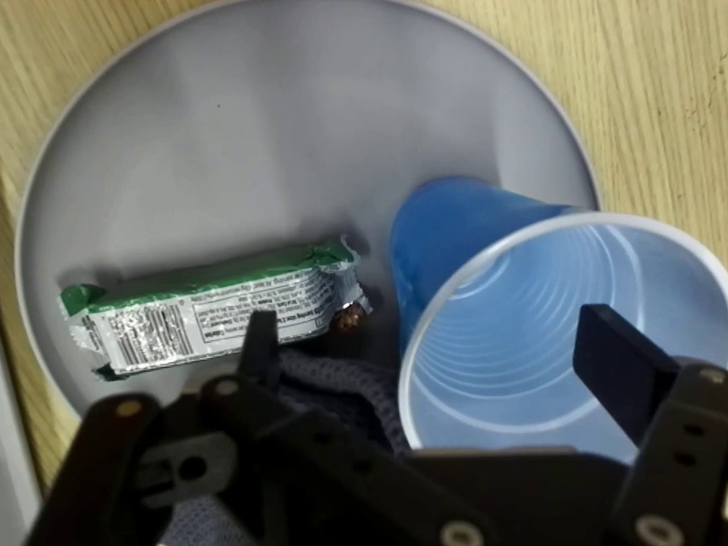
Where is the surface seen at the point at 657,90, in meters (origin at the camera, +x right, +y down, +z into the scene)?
(0.126, -0.079, 0.247)

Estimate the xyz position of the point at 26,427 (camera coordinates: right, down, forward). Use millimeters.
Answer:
(-180, 82, 283)

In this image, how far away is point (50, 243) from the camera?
0.765 ft

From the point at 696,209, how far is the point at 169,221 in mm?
246

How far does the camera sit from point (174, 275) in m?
0.246

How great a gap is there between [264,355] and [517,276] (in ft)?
0.499

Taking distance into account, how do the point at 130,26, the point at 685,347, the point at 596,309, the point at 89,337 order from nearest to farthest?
the point at 596,309 < the point at 685,347 < the point at 130,26 < the point at 89,337

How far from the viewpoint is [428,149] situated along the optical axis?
24.3 centimetres

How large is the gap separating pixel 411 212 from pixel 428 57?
6.2cm

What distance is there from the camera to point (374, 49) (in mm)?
220

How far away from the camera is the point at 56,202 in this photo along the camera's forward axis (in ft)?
0.744

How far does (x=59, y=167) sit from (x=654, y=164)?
0.261m

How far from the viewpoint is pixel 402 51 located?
22.2 cm

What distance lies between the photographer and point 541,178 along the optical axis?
0.822ft

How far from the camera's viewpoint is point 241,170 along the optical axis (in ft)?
0.778

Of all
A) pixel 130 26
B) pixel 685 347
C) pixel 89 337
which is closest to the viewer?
pixel 685 347

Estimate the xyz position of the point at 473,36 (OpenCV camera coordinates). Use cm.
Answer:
(4.2, -9.2, 21.8)

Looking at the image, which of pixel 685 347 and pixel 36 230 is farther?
pixel 36 230

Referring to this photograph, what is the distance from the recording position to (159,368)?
0.245m

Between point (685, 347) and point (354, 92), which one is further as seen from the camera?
point (354, 92)

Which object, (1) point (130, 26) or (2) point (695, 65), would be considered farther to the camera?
(2) point (695, 65)

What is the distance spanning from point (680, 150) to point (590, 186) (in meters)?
0.050
